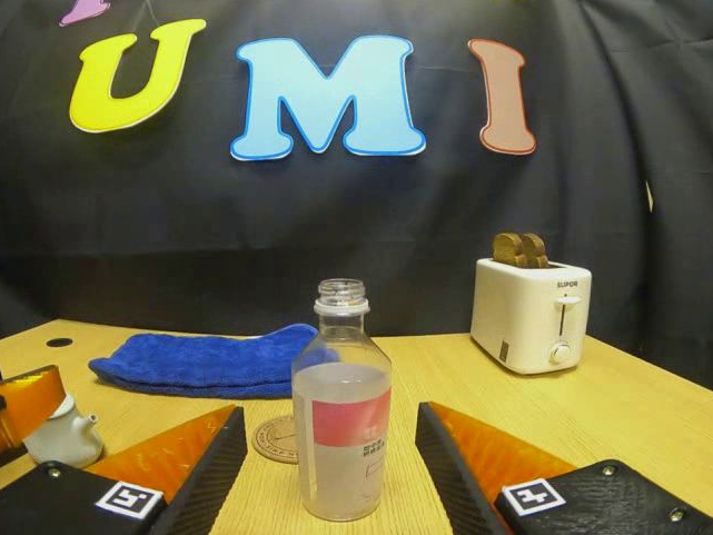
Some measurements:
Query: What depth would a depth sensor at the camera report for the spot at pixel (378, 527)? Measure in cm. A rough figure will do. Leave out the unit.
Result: 18
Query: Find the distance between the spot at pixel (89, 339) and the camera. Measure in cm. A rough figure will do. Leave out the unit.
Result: 53
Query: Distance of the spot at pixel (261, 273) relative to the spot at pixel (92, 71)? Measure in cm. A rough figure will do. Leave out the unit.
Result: 68
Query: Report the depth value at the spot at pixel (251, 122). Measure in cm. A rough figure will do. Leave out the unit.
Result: 59
